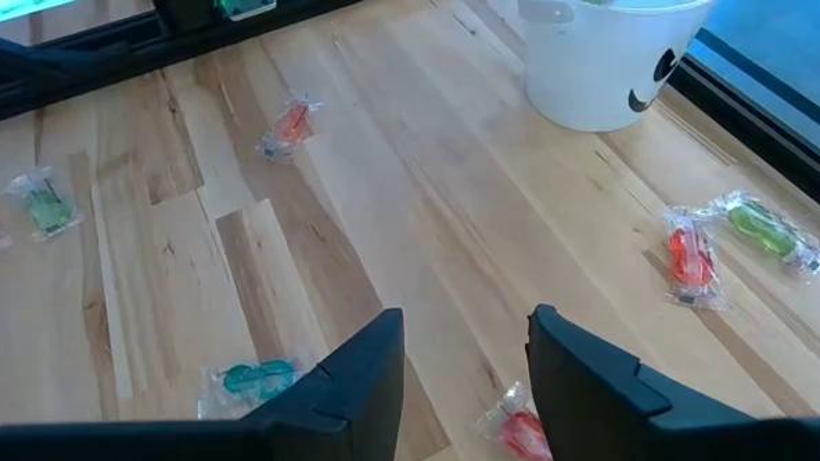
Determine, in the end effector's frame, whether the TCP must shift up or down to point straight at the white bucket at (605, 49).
Up
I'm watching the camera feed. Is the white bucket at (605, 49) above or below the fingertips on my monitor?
Above
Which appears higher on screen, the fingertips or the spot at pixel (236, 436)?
The fingertips
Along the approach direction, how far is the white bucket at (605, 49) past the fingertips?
234 millimeters
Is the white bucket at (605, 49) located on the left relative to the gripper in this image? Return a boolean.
False
